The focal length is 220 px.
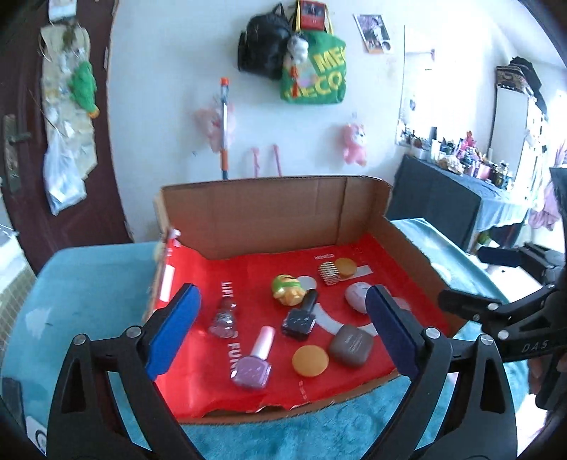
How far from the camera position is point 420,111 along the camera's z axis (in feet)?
3.636

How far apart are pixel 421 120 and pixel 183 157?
1.536 metres

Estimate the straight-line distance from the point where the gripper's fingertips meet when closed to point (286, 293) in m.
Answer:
0.143

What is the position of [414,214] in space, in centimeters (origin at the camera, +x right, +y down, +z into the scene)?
(82.9, -6.9, 119.1)

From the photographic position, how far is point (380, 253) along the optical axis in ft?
1.183

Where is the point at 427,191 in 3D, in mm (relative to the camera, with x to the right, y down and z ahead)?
(855, -200, 1070)

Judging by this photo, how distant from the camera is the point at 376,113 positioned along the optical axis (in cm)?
109.1

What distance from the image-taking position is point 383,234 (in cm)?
35.8

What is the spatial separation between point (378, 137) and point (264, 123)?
0.698 m

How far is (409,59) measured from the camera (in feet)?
2.954

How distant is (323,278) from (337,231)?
0.101 metres

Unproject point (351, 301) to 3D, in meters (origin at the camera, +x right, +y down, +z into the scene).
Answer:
(0.094, 0.102, 0.273)

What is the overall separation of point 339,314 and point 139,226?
1.397m

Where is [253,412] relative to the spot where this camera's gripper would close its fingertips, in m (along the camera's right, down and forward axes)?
(-0.027, 0.143, 0.019)

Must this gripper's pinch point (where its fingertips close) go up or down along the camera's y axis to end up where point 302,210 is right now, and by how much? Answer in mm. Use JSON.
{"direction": "up", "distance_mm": 60}

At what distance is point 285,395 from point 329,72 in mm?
1088

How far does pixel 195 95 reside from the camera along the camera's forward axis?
89.6cm

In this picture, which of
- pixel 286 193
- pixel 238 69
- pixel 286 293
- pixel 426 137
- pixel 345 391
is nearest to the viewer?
pixel 345 391

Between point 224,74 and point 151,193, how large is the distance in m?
0.787

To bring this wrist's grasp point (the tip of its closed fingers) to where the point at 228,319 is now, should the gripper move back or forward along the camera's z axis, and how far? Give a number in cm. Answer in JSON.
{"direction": "forward", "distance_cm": 10.1}

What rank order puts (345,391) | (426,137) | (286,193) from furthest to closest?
(426,137)
(286,193)
(345,391)

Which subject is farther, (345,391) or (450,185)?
(450,185)

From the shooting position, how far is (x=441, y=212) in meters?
0.962

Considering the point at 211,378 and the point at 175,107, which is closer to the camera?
the point at 211,378

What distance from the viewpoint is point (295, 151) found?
115.4 centimetres

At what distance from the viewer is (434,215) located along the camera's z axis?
1.021 meters

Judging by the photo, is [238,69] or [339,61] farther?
[238,69]
